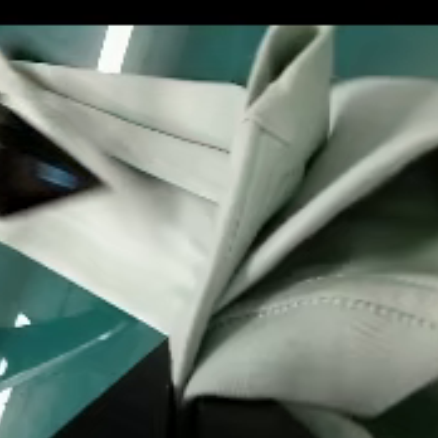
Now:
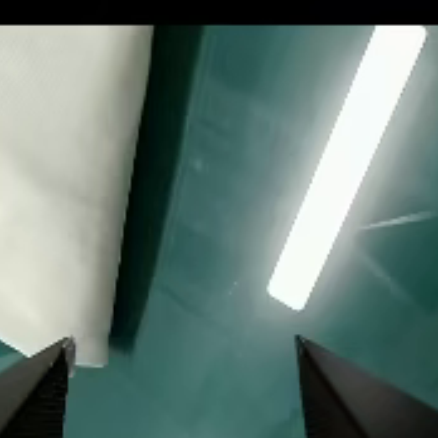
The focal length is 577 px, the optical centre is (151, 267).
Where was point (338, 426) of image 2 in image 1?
on the gripper
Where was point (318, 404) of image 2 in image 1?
on the gripper
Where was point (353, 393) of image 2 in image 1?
on the gripper
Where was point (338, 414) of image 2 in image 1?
on the gripper
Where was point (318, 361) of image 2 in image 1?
on the gripper
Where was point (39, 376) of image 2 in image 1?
on the gripper
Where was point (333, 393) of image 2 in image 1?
on the gripper
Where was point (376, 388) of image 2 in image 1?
on the gripper
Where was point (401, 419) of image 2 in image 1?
on the gripper
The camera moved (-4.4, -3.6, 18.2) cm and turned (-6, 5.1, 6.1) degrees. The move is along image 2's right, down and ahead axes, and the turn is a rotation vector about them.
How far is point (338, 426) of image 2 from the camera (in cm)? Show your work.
In image 1: it moves with the camera, so can't triangulate
Depth by eye ≈ 14.1 cm
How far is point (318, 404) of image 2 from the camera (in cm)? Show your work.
In image 1: it moves with the camera, so can't triangulate
Depth by eye ≈ 16.0 cm
